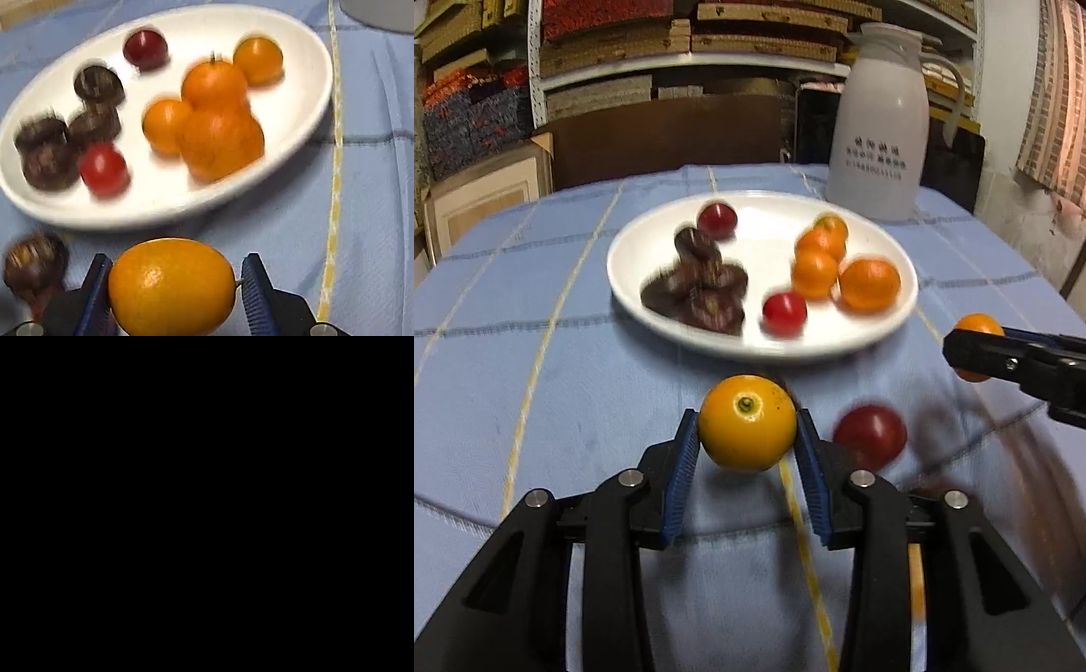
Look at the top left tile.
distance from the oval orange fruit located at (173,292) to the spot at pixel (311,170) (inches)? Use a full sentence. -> Measured point to point, the oval orange fruit located at (173,292) and the spot at pixel (311,170) are 5.4 inches apart.
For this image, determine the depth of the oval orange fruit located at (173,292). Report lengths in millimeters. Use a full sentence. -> Looking through the camera, the oval orange fruit located at (173,292) is about 100 millimeters away.
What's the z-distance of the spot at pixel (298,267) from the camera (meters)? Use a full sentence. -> In camera coordinates, the spot at pixel (298,267) has a depth of 0.171 meters.
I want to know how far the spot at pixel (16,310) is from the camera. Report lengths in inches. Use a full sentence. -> The estimated depth of the spot at pixel (16,310) from the camera is 7.3 inches.
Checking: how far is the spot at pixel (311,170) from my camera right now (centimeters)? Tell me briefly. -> The depth of the spot at pixel (311,170) is 21.3 centimeters.
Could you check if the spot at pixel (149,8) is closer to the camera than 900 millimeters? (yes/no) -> yes
